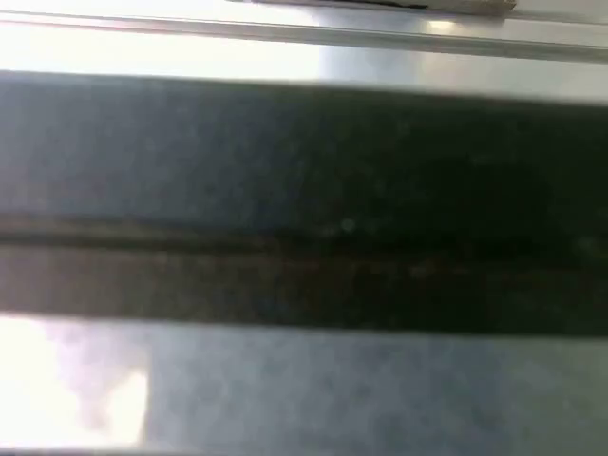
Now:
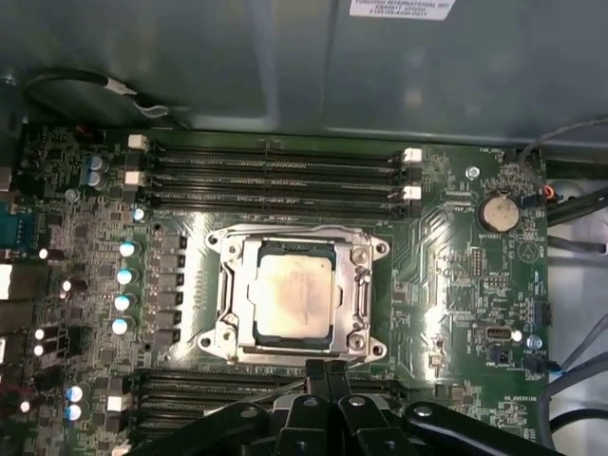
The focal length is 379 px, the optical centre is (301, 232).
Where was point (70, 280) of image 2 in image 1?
out of view
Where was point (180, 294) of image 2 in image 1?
out of view
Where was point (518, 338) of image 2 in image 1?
out of view
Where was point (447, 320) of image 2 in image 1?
out of view
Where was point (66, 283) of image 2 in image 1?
out of view
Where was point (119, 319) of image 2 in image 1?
out of view
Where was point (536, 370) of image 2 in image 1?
out of view
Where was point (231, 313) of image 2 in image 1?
out of view
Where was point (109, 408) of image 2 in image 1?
out of view
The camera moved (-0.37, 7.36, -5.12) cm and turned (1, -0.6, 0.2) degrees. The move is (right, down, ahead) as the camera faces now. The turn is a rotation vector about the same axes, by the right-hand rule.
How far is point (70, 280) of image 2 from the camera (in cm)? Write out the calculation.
Match in image 1: out of view, so can't triangulate
Depth ≈ 19.7 cm
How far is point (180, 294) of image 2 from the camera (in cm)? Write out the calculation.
Match in image 1: out of view, so can't triangulate
Depth ≈ 20.7 cm
